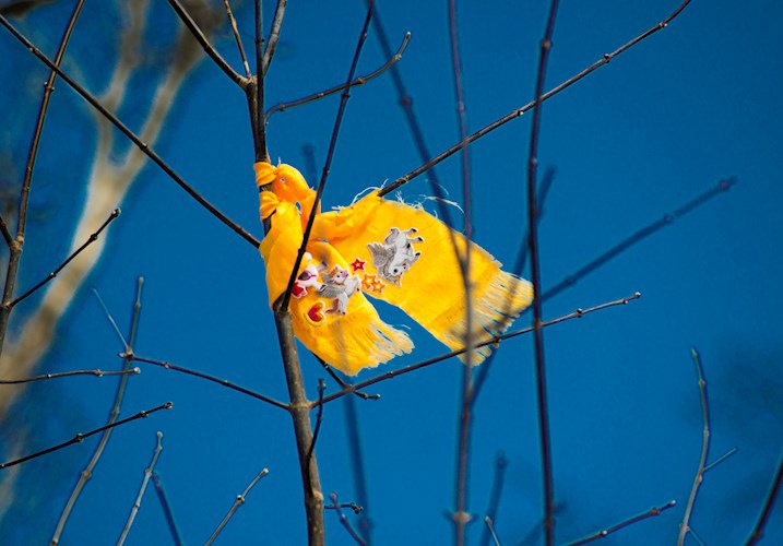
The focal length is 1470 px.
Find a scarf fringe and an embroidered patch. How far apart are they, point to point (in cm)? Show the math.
Scarf fringe: at (489, 313), depth: about 206.3 cm
Embroidered patch: at (395, 254), depth: about 208.7 cm
Gap across the image: about 15.5 cm
Depth gap = 208.7 - 206.3 = 2.4 cm
Total distance = sqrt(gap across the image^2 + depth gap^2) = sqrt(15.5^2 + 2.4^2) = 15.7 cm
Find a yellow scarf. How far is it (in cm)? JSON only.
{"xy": [378, 272], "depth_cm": 208.0}
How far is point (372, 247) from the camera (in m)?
2.073
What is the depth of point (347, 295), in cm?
196.8
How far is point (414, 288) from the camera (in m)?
2.107
